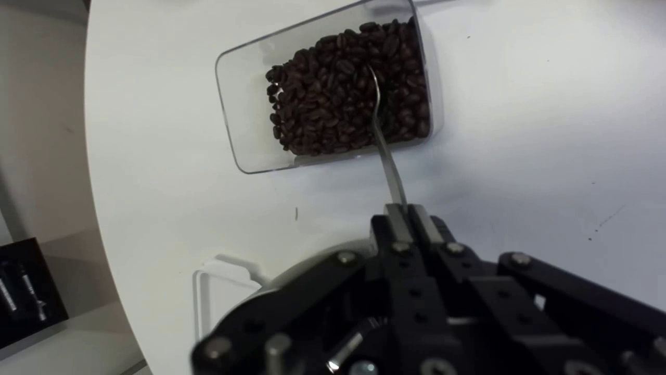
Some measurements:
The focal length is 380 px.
Q: Tell me: the spot at pixel [639, 76] or the spot at pixel [237, 42], which is nearer the camera? Format: JSON
A: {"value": "spot at pixel [639, 76]"}
Q: Need the farther of the spot at pixel [133, 299] and the spot at pixel [43, 324] from the camera. Format: JSON
A: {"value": "spot at pixel [43, 324]"}
Q: closest to cam between the spot at pixel [101, 297] and the spot at pixel [152, 194]? Format: JSON
A: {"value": "spot at pixel [152, 194]"}
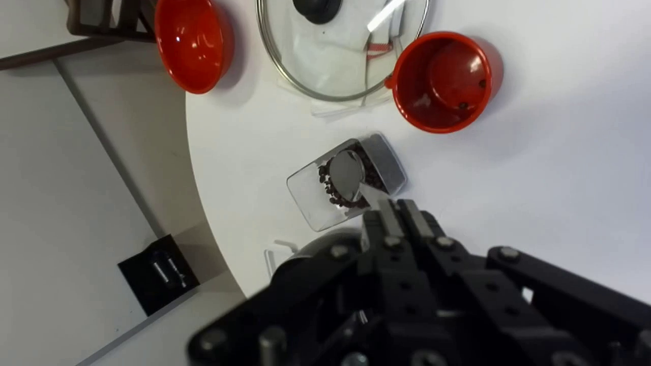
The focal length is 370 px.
Q: Tell me: the spot at pixel [134, 193] or the spot at pixel [453, 244], which is nearer the camera? Format: JSON
A: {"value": "spot at pixel [453, 244]"}
Q: Need the farther of the spot at pixel [91, 225] and the spot at pixel [343, 155] from the camera. Format: JSON
A: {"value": "spot at pixel [91, 225]"}
Q: closest to cam between the spot at pixel [163, 165] and the spot at pixel [176, 246]? Format: JSON
A: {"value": "spot at pixel [176, 246]"}
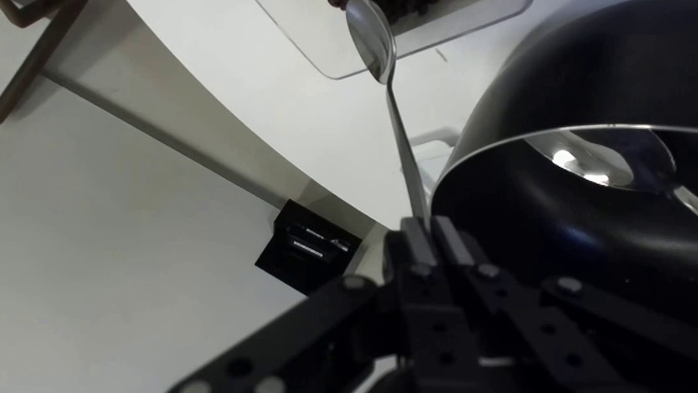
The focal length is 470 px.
Q: Tell me: the spot at pixel [412, 135] or the spot at pixel [35, 71], which is nearer the camera? Format: JSON
A: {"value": "spot at pixel [412, 135]"}
Q: Need the farther of the spot at pixel [314, 170] and the spot at pixel [69, 335] from the camera. Format: JSON
A: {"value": "spot at pixel [69, 335]"}
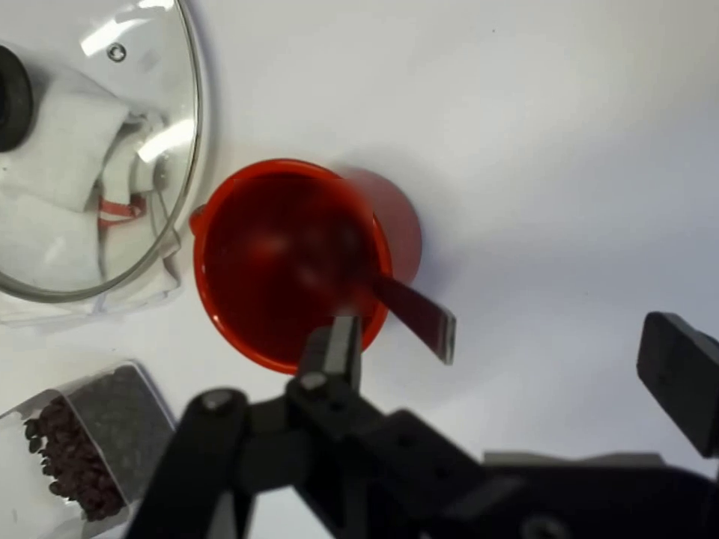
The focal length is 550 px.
Q: Tell me: the spot at pixel [501, 291] or the spot at pixel [223, 148], which is nearer the camera? Format: JSON
A: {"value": "spot at pixel [501, 291]"}
Q: Need the farther of the spot at pixel [633, 468] and the spot at pixel [144, 58] from the camera. Format: JSON
A: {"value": "spot at pixel [144, 58]"}
